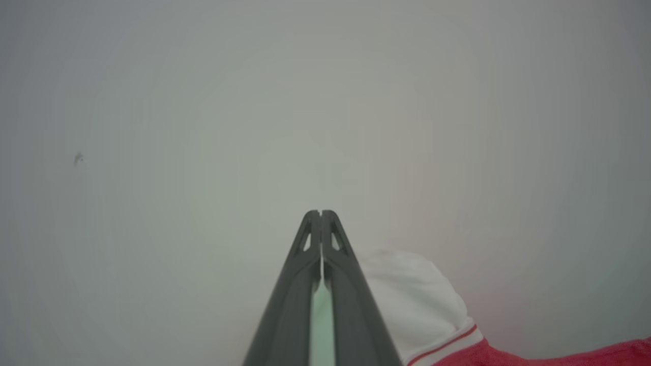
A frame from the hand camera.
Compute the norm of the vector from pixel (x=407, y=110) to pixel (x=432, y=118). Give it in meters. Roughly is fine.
0.03 m
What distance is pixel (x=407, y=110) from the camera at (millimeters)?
329 mm
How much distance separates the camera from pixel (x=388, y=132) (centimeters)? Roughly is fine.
33 cm
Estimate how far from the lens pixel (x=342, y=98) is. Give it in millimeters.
325 mm
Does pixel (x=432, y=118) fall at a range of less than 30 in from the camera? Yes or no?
Yes
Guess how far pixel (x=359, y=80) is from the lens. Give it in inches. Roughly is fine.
13 in
